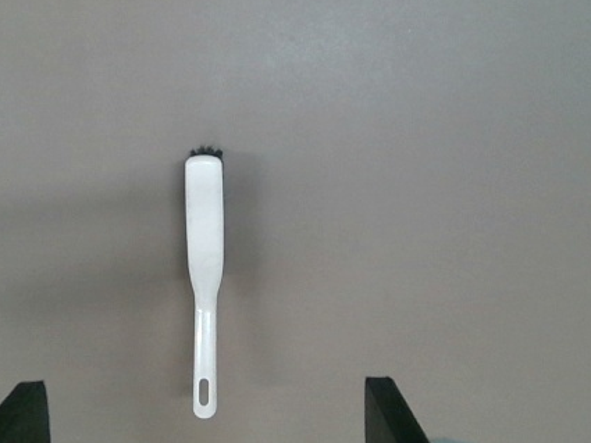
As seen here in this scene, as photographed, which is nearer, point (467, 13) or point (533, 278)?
point (467, 13)

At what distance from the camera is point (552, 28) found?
1.935ft

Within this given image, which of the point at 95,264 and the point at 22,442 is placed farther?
the point at 95,264

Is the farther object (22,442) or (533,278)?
(533,278)

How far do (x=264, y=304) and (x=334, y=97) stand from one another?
0.820ft

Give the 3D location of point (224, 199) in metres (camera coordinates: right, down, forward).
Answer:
(-0.080, -0.025, 0.603)

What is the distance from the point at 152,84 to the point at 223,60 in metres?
0.081

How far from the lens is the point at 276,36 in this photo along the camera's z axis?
1.859ft

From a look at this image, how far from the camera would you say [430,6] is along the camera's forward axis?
0.573 metres

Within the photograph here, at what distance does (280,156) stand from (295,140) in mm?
24

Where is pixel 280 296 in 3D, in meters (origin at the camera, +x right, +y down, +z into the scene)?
(-0.019, 0.087, 0.635)

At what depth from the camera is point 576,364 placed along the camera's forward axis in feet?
2.239

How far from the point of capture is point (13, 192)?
1.903ft

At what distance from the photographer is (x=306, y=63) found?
576 millimetres

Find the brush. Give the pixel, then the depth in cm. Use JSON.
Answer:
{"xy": [205, 231], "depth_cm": 55.3}

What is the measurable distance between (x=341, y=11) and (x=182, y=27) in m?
0.170

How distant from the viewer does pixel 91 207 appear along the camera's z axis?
1.943 feet

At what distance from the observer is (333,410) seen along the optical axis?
671 mm
